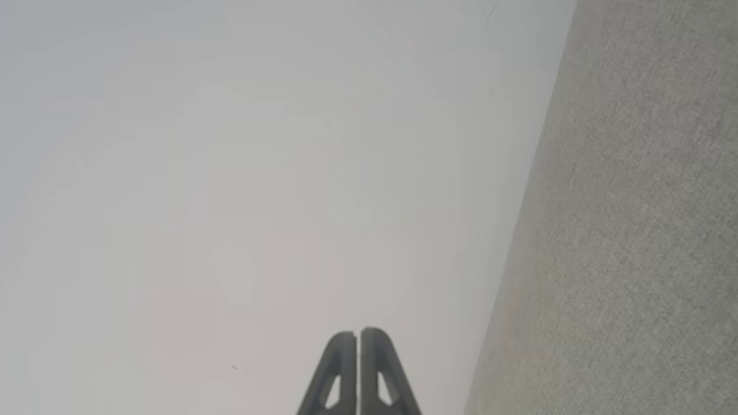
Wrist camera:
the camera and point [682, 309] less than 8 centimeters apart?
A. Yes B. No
B. No
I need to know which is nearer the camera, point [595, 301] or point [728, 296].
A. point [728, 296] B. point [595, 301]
A. point [728, 296]
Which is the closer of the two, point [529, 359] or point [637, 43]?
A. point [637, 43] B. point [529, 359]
A. point [637, 43]
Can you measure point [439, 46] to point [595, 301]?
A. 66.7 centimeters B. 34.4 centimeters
B. 34.4 centimeters
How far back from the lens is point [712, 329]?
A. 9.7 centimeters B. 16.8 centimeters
B. 16.8 centimeters
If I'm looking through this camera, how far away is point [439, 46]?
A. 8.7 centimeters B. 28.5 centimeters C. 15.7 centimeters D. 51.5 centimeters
D. 51.5 centimeters
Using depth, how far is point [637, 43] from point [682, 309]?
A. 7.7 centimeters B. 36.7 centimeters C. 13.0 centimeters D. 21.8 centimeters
C. 13.0 centimeters
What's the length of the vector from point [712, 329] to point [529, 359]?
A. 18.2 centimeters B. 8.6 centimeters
A. 18.2 centimeters
